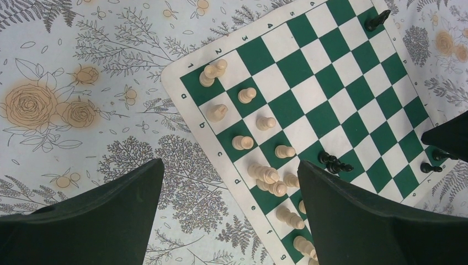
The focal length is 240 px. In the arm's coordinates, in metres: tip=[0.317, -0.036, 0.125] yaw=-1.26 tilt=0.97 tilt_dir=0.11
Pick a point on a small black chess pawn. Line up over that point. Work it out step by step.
Small black chess pawn: pixel (426, 168)
Where the gripper would land: (203, 159)
Offset right in the image ~ 0.327 m
Offset up in the image ~ -0.014 m
Image right, in the arm's axes = (cos(yaw), sin(yaw)) = (cos(-1.26), sin(-1.26)) = (0.306, -0.952)
Image up, in the arm's axes = (-sin(yaw), cos(yaw)) = (0.952, 0.306)
Move = offset right * image right + offset up * image up = 0.327 * (0.306, -0.952) + (-0.014) * (0.952, 0.306) = (0.087, -0.316) m
Target = tip + move = (0.317, -0.036) + (0.087, -0.316) = (0.404, -0.352) m
Distance to move = sqrt(0.087**2 + (-0.316)**2) = 0.328 m
Lined up before the move (within 0.02 m)? 0.328 >= 0.02, so no
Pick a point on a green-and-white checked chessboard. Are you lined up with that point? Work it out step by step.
Green-and-white checked chessboard: pixel (325, 69)
Where the gripper would land: (203, 159)
Offset right in the image ~ 0.158 m
Offset up in the image ~ 0.117 m
Image right, in the arm's axes = (cos(yaw), sin(yaw)) = (cos(-1.26), sin(-1.26)) = (0.306, -0.952)
Image up, in the arm's axes = (-sin(yaw), cos(yaw)) = (0.952, 0.306)
Move = offset right * image right + offset up * image up = 0.158 * (0.306, -0.952) + 0.117 * (0.952, 0.306) = (0.160, -0.115) m
Target = tip + move = (0.317, -0.036) + (0.160, -0.115) = (0.477, -0.151) m
Distance to move = sqrt(0.160**2 + (-0.115)**2) = 0.197 m
Lined up (within 0.02 m)? 0.197 >= 0.02, so no
